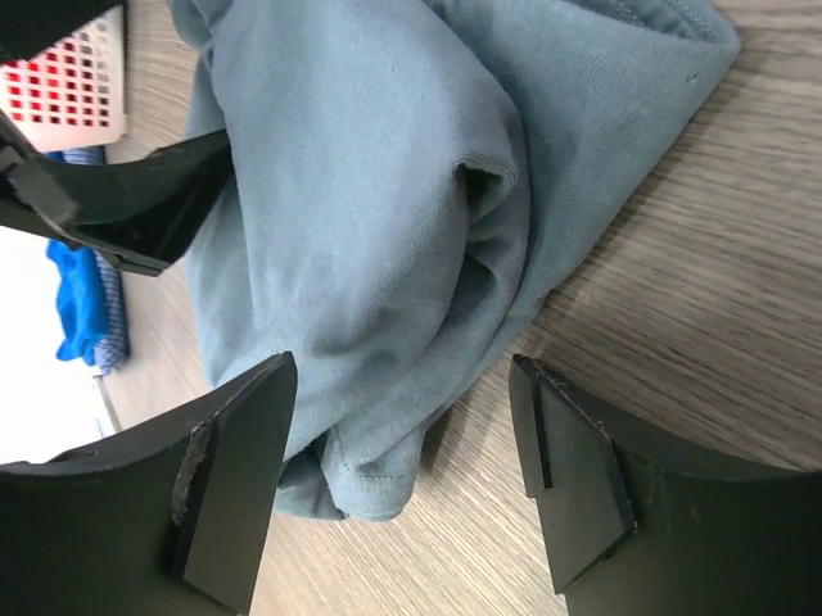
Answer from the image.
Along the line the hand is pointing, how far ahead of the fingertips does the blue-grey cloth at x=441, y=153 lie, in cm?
1.7 centimeters or so.
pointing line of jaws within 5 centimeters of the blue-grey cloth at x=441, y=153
No.
